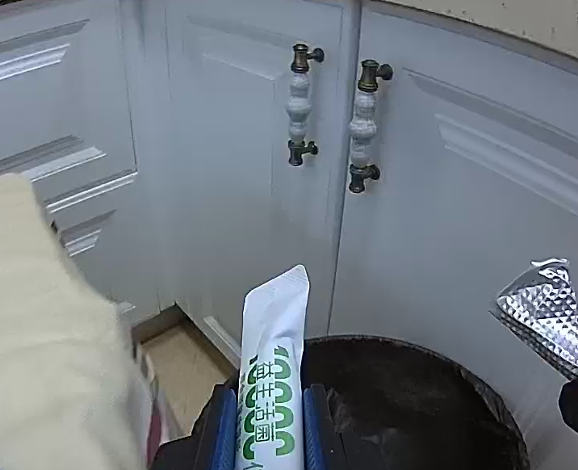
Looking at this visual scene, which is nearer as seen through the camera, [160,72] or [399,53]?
[399,53]

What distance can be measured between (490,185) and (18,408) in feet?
1.10

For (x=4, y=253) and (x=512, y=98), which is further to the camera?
(x=512, y=98)

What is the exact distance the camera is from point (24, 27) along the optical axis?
1.781 feet

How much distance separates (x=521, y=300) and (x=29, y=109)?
65.0 cm

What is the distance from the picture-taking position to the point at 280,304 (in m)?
0.15

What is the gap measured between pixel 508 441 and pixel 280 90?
39.1cm

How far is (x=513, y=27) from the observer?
0.26 m

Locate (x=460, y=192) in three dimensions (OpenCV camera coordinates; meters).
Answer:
(0.134, -0.035, 0.374)

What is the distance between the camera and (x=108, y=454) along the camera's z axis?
0.543ft

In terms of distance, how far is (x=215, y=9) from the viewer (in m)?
0.52

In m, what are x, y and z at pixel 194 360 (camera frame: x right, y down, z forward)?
(-0.188, 0.247, 0.953)

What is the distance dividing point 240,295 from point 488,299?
1.389 ft

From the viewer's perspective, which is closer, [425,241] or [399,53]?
[399,53]

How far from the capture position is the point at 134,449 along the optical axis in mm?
183

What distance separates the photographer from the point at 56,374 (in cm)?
19.4

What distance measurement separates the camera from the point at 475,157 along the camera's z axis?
13.83 inches
